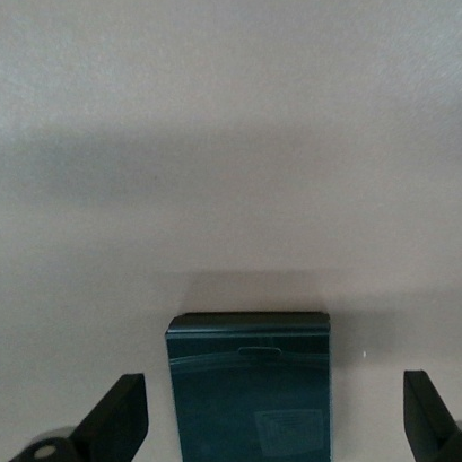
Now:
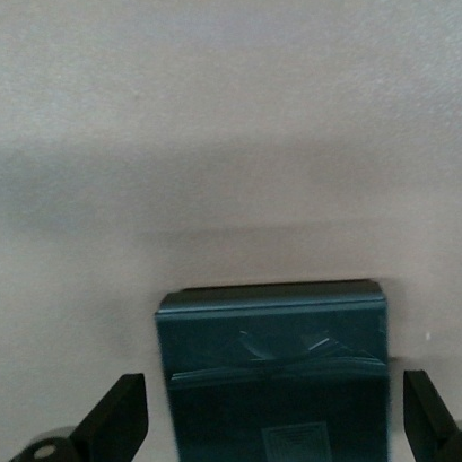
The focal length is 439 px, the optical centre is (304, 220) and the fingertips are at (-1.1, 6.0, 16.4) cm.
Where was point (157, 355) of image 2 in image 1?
[162, 360]
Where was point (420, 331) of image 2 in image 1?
[358, 351]
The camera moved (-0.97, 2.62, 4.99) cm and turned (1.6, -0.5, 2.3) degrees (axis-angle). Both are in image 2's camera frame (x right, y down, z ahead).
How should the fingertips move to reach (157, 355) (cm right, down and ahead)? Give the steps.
In image 1: (162, 360)
Lens distortion: small
With the camera's turn undone = (162, 360) rotated by (-1.6, 0.5, -2.3) degrees = (171, 379)
Disparity in y = 379 - 355 = 24 px
Pixels from centre = 379 - 220 = 159 px
Depth = (focal length × move down - pixels from centre × move ahead) / disparity = (439 × 2.62 - 159 × 4.99) / 24 = (1150.18 - 793.41) / 24 = 356.77 / 24 = 14.9 cm
Right of the camera = (x - centre x) × depth / focal length = (157 - 304) × 14.9 / 439 = -5.0 cm
Down from the camera = (y - centre y) × depth / focal length = (355 - 220) × 14.9 / 439 = 4.6 cm
Offset = (right, down, depth) - fingertips = (-5.0, 4.6, 14.9) - (-1.1, 6.0, 16.4) = (-3.9, -1.4, -1.5) cm
Would closing now pinch that exact spot? maybe
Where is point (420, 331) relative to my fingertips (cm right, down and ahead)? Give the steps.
In image 1: (358, 351)
Lens distortion: small
With the camera's turn undone = (358, 351) rotated by (-1.6, 0.5, -2.3) degrees = (368, 362)
Disparity in x = 368 - 420 = -52 px
Pixels from centre = 368 - 304 = 64 px
Depth = (focal length × move right - pixels from centre × move ahead) / disparity = (439 × (-0.97) - 64 × 4.99) / (-52) = (-425.83 - 319.36) / (-52) = -745.19 / (-52) = 14.3 cm
Right of the camera = (x - centre x) × depth / focal length = (420 - 304) × 14.3 / 439 = 3.8 cm
Down from the camera = (y - centre y) × depth / focal length = (331 - 220) × 14.3 / 439 = 3.6 cm
Offset = (right, down, depth) - fingertips = (3.8, 3.6, 14.3) - (-1.1, 6.0, 16.4) = (4.9, -2.4, -2.1) cm
Would closing now pinch that exact spot? no
